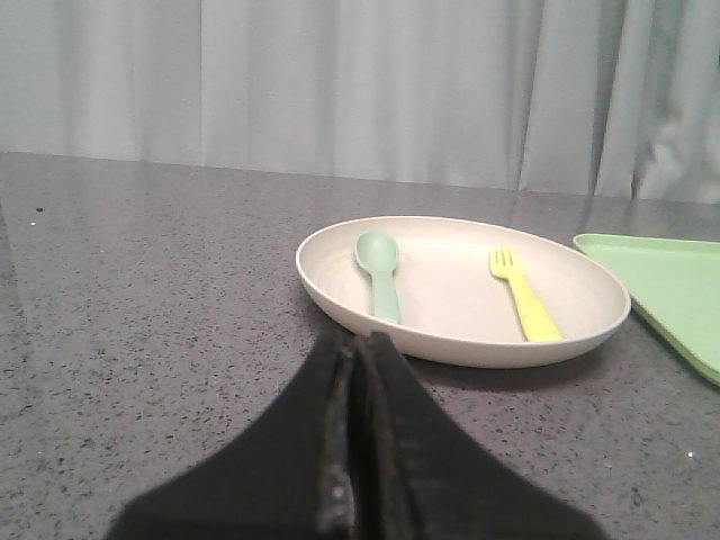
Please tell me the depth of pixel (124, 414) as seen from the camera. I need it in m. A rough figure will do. approximately 0.26 metres
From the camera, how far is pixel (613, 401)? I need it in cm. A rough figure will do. approximately 30 centimetres
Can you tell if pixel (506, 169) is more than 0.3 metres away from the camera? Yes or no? yes
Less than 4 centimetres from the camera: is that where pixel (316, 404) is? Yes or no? no
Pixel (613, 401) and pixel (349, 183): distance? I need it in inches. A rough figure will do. approximately 19 inches
